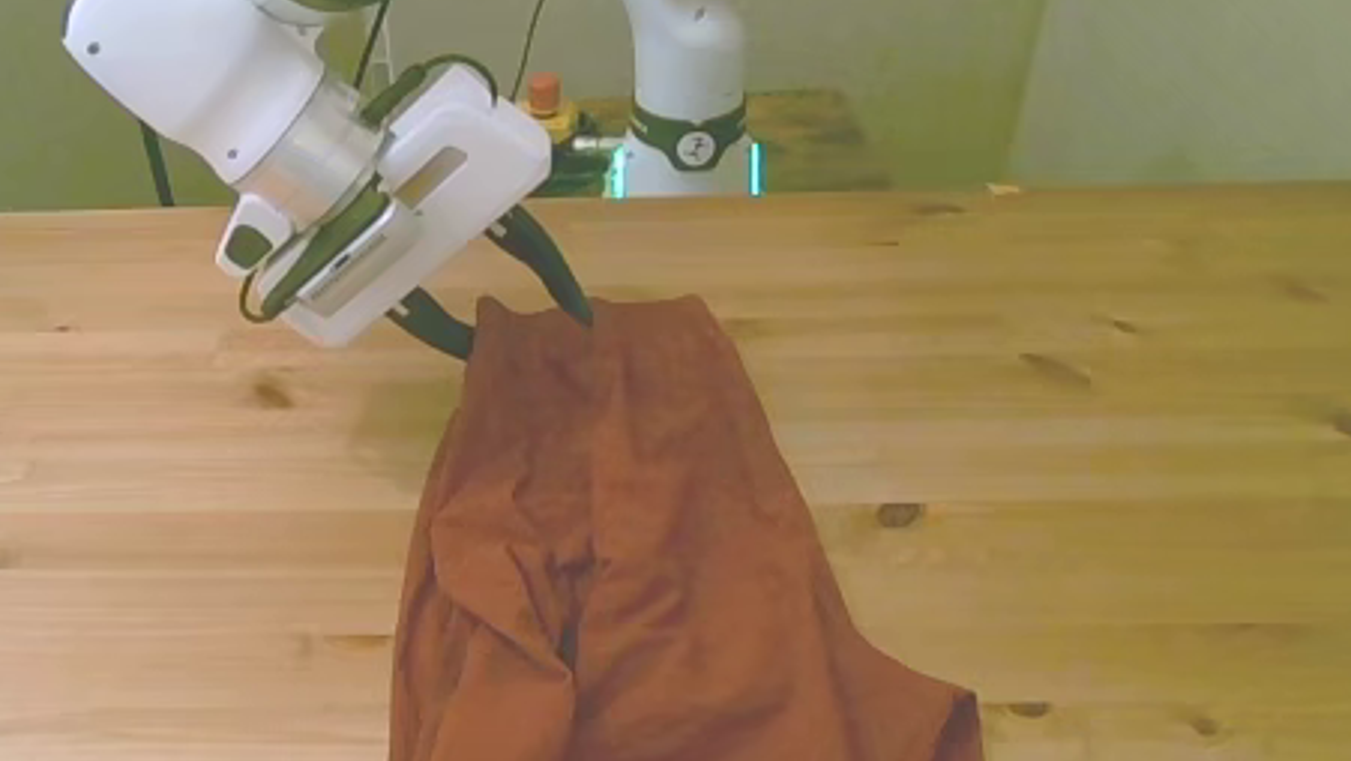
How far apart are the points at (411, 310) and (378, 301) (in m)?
0.023
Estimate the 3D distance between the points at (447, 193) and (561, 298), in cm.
10.2
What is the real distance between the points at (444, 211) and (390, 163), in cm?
4.2
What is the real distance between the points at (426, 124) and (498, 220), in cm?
7.6
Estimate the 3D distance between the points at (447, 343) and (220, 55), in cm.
23.3
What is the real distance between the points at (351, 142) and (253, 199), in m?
0.064
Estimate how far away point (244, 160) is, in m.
0.633
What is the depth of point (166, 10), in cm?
59.7
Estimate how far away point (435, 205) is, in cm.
67.3
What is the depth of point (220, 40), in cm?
60.8
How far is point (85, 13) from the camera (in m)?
0.593
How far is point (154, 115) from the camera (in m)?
0.623
